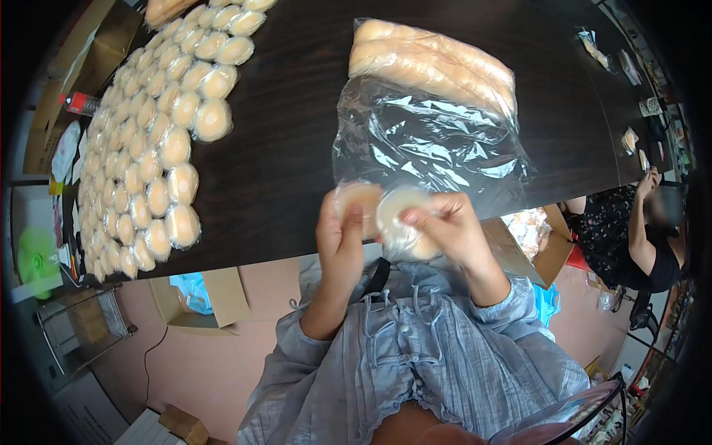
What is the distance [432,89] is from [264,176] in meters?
0.286

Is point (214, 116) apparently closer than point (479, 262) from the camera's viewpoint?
No

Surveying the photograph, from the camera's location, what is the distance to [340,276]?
0.244 metres

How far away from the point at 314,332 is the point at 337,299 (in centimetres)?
7.0

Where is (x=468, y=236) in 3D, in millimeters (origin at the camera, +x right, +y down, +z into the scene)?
(113, 10, 207)

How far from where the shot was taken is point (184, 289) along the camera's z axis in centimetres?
105.1

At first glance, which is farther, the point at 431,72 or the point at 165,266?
the point at 165,266

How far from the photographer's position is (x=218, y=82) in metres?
0.266

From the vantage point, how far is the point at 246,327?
1061mm

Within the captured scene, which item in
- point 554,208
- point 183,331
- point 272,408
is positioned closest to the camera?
point 272,408

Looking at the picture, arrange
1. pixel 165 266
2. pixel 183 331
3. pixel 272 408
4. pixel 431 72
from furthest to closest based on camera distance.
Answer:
pixel 183 331
pixel 165 266
pixel 431 72
pixel 272 408

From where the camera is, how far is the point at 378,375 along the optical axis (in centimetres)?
21.8

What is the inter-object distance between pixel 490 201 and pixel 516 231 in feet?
2.065

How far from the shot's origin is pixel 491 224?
73.5 cm

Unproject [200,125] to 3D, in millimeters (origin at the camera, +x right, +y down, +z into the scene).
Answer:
(-248, -163, 278)

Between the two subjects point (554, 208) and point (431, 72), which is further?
point (554, 208)

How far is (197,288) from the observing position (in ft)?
3.438

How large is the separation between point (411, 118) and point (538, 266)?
0.926 m

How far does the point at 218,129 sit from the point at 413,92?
0.304 meters

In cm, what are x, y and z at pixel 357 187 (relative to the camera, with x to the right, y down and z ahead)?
(0.2, -4.3, 24.5)

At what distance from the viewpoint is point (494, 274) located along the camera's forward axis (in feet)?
0.733

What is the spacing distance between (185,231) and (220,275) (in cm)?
77.2

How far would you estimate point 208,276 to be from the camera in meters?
0.889
